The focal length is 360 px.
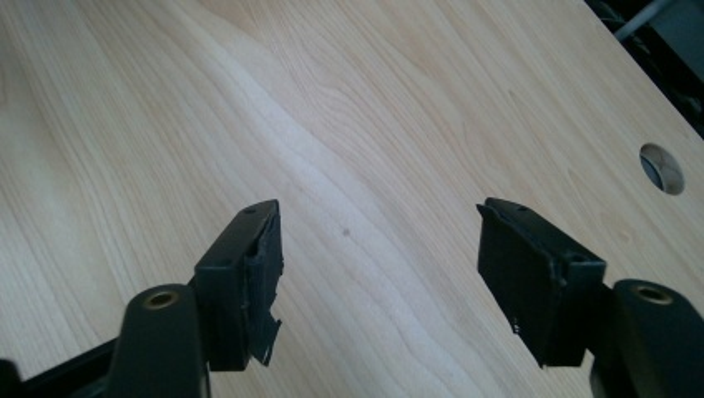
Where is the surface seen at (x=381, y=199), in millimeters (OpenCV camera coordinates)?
(18, 0, 211)

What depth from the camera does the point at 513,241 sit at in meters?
0.082

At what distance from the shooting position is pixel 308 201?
0.644ft

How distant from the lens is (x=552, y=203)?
0.832ft

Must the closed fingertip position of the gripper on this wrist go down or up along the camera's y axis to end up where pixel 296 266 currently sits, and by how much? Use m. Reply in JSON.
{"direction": "down", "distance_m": 0.025}

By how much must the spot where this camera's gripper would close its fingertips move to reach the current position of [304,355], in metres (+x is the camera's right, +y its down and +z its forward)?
(-0.030, 0.065, 0.056)

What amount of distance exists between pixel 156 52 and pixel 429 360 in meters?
0.224

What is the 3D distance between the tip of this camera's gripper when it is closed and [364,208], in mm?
93

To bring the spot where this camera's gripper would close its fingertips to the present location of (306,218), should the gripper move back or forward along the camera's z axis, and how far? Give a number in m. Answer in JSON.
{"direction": "forward", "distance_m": 0.080}

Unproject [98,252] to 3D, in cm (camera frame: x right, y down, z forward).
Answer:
(-11.0, 2.3, 15.7)

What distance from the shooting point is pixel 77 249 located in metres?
0.155

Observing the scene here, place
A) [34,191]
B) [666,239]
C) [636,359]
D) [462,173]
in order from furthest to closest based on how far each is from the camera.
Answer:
[666,239] → [462,173] → [34,191] → [636,359]

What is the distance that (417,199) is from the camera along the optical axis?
0.219 metres

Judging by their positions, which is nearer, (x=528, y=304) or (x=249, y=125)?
(x=528, y=304)

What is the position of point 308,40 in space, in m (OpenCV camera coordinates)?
(-0.028, -0.105, 0.237)

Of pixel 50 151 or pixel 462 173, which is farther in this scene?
pixel 462 173

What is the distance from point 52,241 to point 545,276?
18.6 centimetres

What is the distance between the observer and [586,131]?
0.296 meters

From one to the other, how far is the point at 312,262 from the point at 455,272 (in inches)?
3.33

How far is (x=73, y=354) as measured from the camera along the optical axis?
0.142 metres

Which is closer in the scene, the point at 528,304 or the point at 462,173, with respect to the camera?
the point at 528,304

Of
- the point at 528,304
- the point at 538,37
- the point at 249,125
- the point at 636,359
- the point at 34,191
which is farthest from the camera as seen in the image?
the point at 538,37

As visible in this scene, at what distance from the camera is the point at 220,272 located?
6.6cm

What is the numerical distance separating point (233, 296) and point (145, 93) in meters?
0.167

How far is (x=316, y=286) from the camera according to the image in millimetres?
182

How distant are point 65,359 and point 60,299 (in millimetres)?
24

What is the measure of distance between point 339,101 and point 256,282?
172 millimetres
